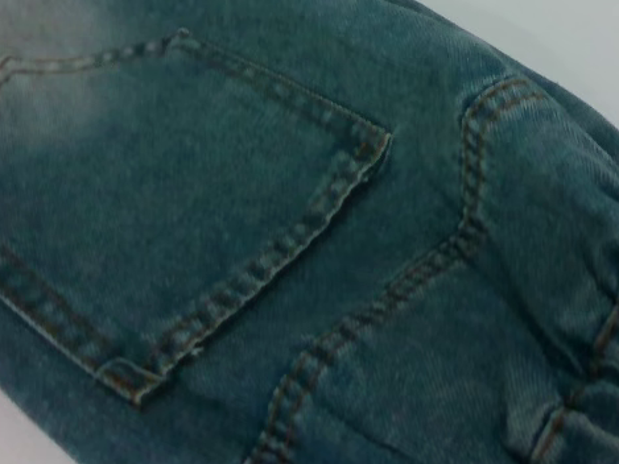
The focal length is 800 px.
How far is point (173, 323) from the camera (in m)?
0.25
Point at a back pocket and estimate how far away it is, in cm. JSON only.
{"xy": [137, 186], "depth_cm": 27.6}
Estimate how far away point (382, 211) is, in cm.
26.4
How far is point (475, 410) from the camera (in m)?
0.23
